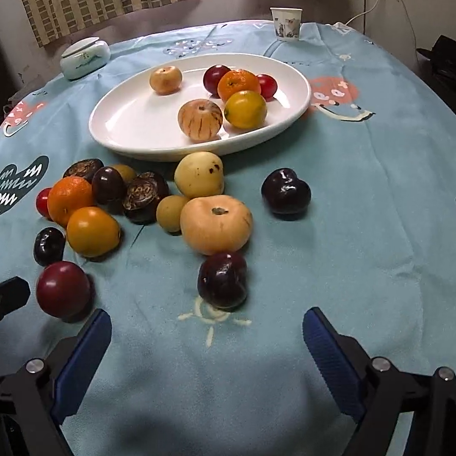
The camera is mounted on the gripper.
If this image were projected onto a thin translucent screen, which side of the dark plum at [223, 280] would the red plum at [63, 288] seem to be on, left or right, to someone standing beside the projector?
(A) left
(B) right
A
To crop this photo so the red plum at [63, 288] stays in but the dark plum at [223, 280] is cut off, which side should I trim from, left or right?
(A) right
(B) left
A
